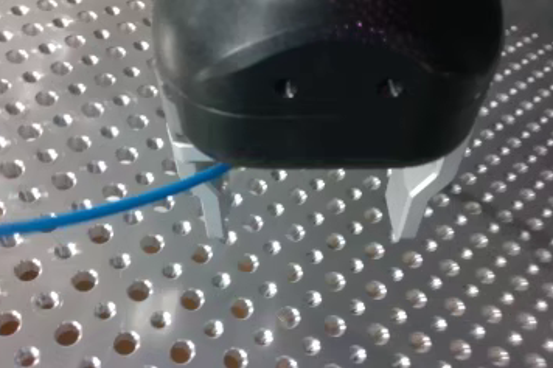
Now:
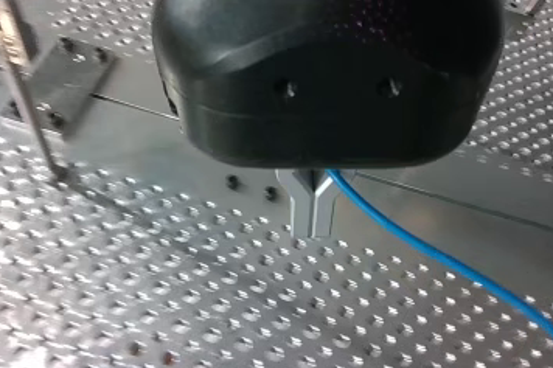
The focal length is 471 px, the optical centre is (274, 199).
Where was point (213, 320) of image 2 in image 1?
out of view
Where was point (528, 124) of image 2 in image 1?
out of view
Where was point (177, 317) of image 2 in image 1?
out of view
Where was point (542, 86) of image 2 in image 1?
out of view
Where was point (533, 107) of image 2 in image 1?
out of view
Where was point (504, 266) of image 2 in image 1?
out of view
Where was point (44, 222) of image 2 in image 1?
out of view
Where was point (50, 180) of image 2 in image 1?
out of view
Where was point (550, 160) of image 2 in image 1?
out of view
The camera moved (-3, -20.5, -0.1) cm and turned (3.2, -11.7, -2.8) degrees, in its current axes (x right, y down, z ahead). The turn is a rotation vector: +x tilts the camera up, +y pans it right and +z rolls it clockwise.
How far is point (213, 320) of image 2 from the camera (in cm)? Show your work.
Match in image 1: out of view, so can't triangulate
Depth ~ 28.9 cm
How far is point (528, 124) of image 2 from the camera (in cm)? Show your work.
Match in image 1: out of view, so can't triangulate
Depth ~ 44.7 cm
